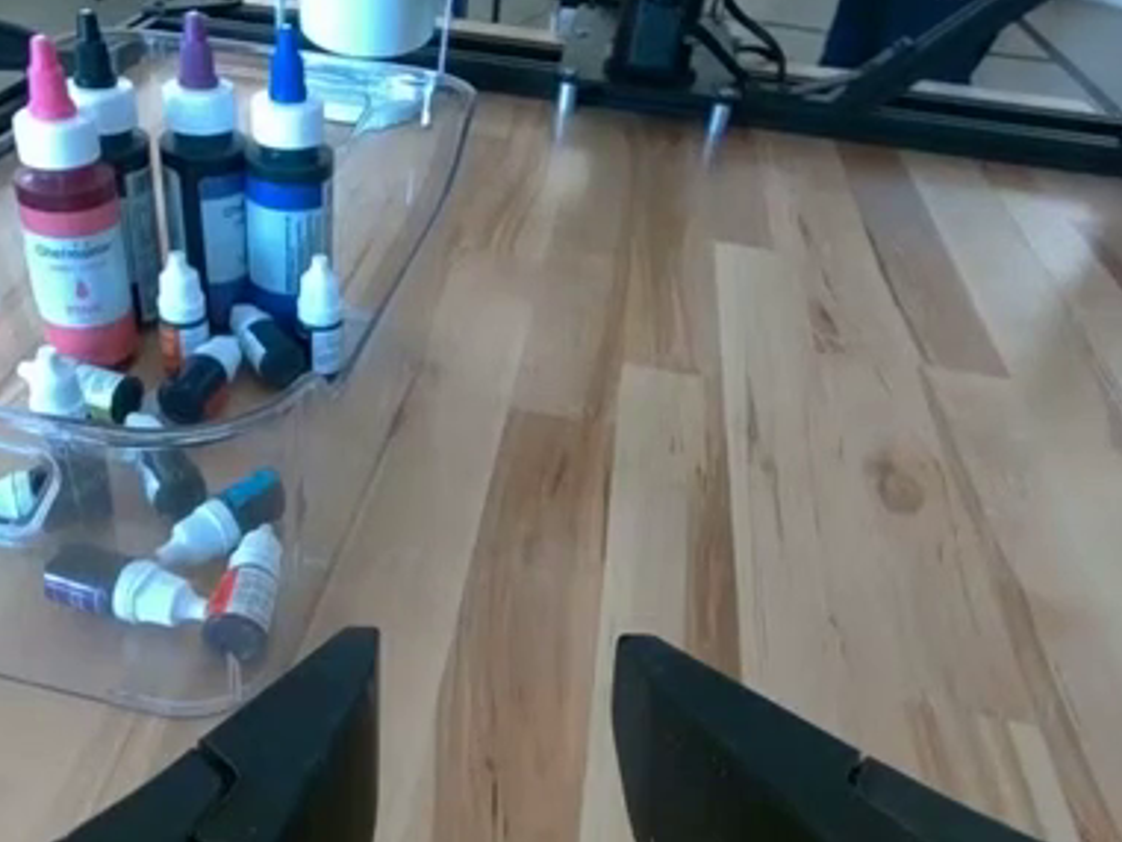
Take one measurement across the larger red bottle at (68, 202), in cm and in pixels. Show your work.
Actual size ≈ 3.4 cm
Endpoints: (21, 210), (117, 195)
Size in the image = sqrt((117 - 21)^2 + (210 - 195)^2) = 97 px
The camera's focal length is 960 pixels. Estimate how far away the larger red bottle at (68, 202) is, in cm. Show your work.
Distance = focal length * actual size / size in the image = 960 * 3.4 / 97 = 33.6 cm
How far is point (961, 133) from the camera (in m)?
0.66
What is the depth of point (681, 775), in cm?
8.6
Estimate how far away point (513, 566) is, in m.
0.32
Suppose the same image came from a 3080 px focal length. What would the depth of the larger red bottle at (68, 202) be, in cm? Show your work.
Distance = focal length * actual size / size in the image = 3080 * 3.4 / 97 = 108.0 cm
